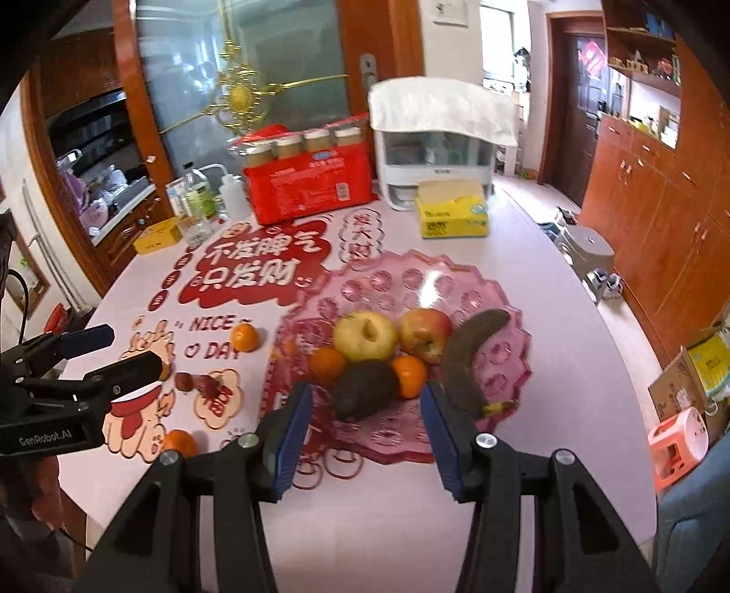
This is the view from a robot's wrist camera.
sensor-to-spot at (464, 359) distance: 258mm
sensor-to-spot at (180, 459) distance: 61mm
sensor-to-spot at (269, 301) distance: 437mm
